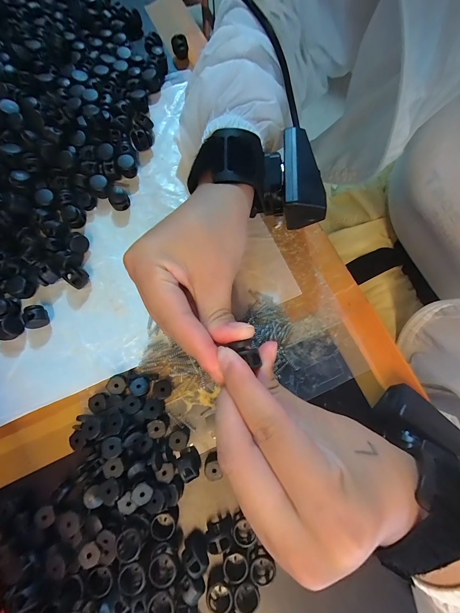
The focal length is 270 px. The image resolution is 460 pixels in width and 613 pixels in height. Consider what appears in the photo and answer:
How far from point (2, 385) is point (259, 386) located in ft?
0.68

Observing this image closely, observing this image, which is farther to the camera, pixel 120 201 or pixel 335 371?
pixel 120 201

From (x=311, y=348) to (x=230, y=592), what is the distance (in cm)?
16.9

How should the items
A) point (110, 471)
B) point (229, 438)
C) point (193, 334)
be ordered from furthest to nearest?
point (110, 471)
point (193, 334)
point (229, 438)

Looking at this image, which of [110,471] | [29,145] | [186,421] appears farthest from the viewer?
[29,145]

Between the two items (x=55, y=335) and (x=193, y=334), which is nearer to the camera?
(x=193, y=334)

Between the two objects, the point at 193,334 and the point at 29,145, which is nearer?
the point at 193,334

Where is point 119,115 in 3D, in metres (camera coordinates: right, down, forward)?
(-0.104, -0.180, 0.253)

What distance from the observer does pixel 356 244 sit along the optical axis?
349 millimetres

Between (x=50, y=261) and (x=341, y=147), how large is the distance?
30.7 centimetres

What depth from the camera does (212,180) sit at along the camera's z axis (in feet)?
0.57

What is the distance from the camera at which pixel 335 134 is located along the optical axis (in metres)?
0.29

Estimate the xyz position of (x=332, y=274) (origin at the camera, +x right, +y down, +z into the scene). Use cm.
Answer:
(8.9, -2.8, 23.5)

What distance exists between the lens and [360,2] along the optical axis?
190 millimetres

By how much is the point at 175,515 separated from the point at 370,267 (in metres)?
0.34

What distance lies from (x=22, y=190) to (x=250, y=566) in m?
0.33

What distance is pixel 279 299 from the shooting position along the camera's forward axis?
0.23 metres

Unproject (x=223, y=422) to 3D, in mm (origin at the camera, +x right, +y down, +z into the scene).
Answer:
(-3, 55, 127)

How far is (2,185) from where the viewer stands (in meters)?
0.22

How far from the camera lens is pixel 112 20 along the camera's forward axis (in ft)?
0.96

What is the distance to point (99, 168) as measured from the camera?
24.2cm

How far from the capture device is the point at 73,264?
0.728 feet

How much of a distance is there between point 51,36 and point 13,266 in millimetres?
241
